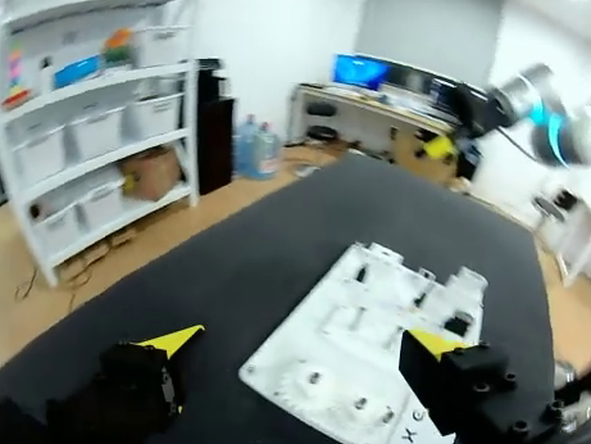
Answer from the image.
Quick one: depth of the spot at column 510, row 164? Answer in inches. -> About 89.6 in.
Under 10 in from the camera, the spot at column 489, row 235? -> No
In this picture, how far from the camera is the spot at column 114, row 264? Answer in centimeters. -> Somewhere near 121.1 cm.
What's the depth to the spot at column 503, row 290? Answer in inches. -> 15.8 in from the camera.
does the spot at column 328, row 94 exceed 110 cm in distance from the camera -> Yes
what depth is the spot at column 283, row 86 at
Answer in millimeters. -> Somewhere near 2526 mm.
